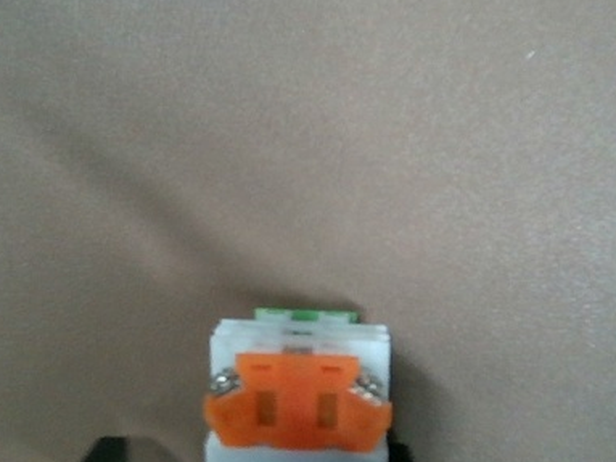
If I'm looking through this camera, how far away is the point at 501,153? 5.3 in
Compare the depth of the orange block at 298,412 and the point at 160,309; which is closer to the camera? The orange block at 298,412
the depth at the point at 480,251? 5.5 in
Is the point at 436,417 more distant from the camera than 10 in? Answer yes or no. No
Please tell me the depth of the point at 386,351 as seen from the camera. 4.9 in
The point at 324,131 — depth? 5.4 in
